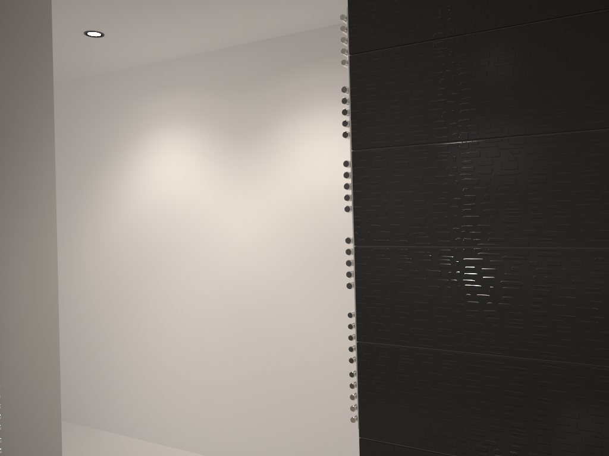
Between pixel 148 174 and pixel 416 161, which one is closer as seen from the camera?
pixel 416 161

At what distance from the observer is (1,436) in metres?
1.79

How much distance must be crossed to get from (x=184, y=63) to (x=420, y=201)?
2397 millimetres

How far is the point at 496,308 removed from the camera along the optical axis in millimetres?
1355

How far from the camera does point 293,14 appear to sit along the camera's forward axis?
2.71m

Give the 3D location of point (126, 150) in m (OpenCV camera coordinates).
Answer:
(-1.22, -0.41, 3.62)

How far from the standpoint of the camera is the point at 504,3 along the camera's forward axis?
52.7 inches

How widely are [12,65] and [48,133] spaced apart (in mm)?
262

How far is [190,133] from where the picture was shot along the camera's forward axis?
3.35 meters

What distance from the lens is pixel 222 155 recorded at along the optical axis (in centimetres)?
323

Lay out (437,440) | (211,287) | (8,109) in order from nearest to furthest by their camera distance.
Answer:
1. (437,440)
2. (8,109)
3. (211,287)

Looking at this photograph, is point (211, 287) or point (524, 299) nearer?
point (524, 299)

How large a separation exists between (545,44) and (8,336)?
1.90 meters

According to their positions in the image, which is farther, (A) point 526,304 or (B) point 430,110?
(B) point 430,110

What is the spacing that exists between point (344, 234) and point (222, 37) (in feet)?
4.37

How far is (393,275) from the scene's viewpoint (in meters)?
1.49

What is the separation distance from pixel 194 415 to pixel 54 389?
154cm

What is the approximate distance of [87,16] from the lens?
266cm

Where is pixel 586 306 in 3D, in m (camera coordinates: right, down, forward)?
(0.67, 0.23, 1.26)

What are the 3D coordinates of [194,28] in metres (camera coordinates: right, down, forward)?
(-0.60, -0.99, 2.88)

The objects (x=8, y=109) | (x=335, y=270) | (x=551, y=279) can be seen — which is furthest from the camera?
(x=335, y=270)

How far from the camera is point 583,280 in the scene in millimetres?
1261

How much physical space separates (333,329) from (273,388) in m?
0.54
